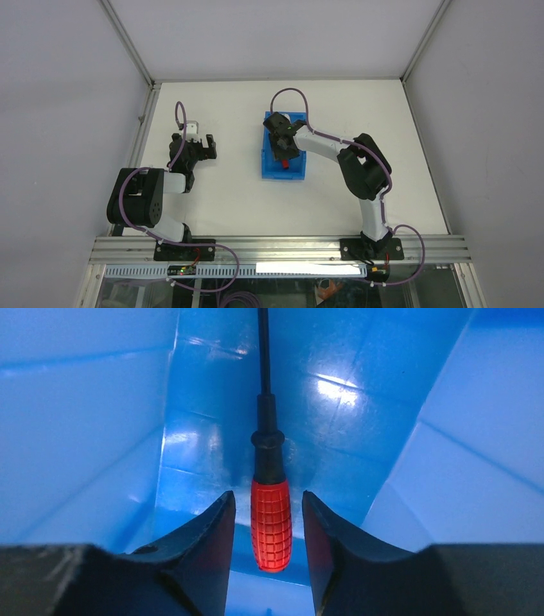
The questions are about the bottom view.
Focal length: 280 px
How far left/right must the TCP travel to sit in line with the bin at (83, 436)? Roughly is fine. The off-center distance of the bin at (83, 436) from the gripper centerline is 6 cm to the left.
